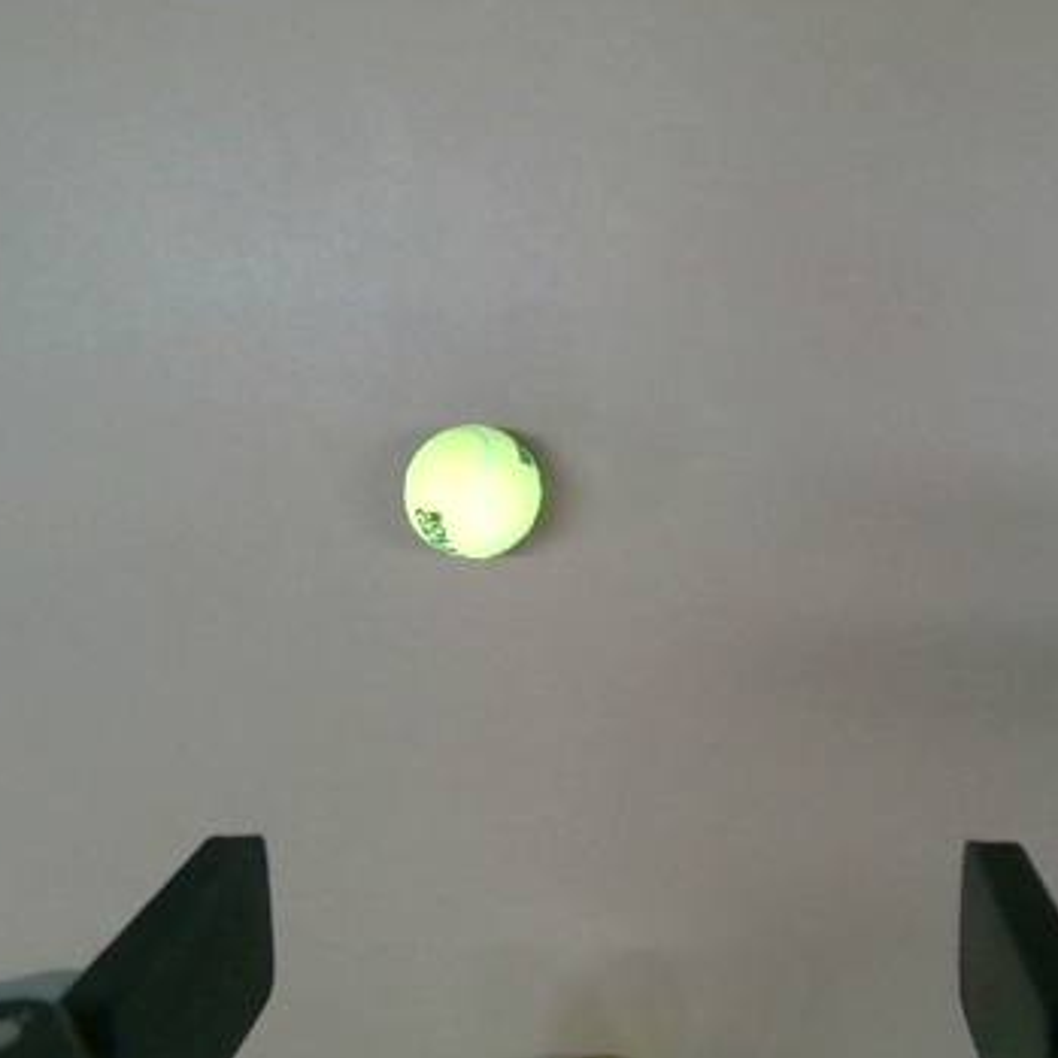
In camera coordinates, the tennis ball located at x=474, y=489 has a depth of 22.6 in.
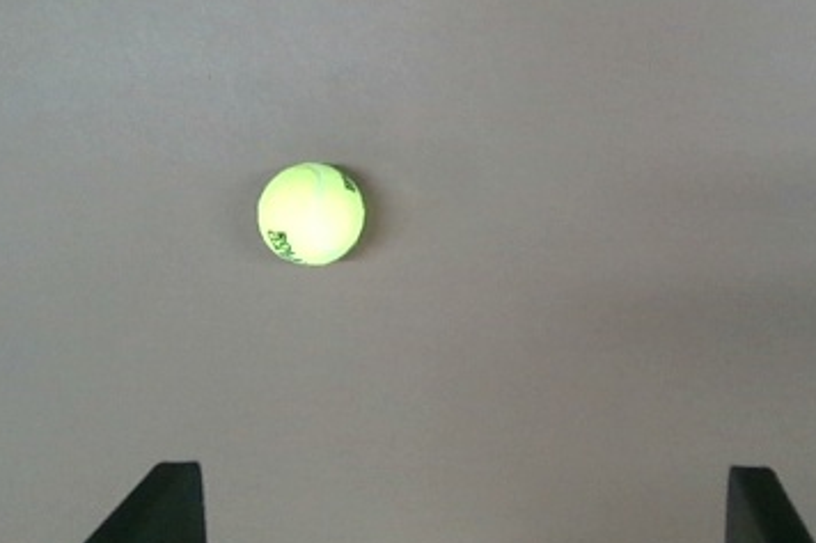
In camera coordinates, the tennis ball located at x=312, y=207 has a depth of 22.3 in.
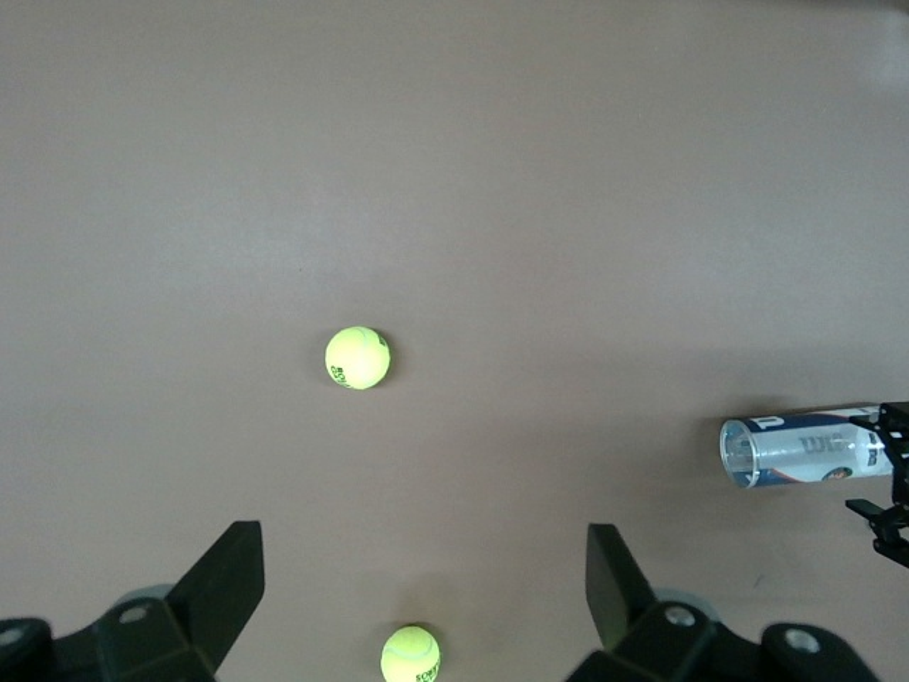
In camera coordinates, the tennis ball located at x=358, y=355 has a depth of 22.6 in.
